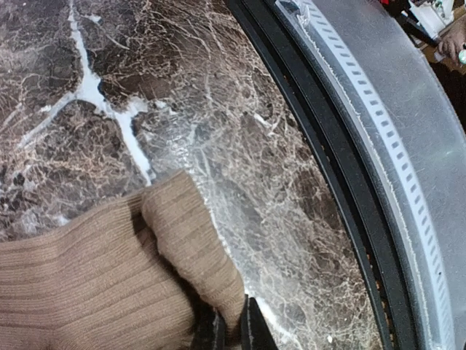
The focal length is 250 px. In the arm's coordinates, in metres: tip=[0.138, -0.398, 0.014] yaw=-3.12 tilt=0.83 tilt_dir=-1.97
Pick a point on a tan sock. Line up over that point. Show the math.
Tan sock: at (89, 284)
Where the gripper would land: (233, 308)
Error right in the image ≈ -0.056 m
Error up in the image ≈ 0.009 m
Image right, in the arm's axes = (cos(yaw), sin(yaw)) = (cos(-3.12), sin(-3.12)) = (-1.000, -0.022)
Image up, in the arm's axes = (-sin(yaw), cos(yaw)) = (0.022, -1.000)
Move = error right · image right + error up · image up = -0.056 · (-1.000, -0.022) + 0.009 · (0.022, -1.000) = (0.056, -0.008) m
Target = tip + move = (0.138, -0.398) + (0.056, -0.008) = (0.194, -0.406) m
Length of the move = √(0.056² + (-0.008)²) = 0.057 m
Lined up before moving (within 0.02 m)? 0.057 ≥ 0.02, so no
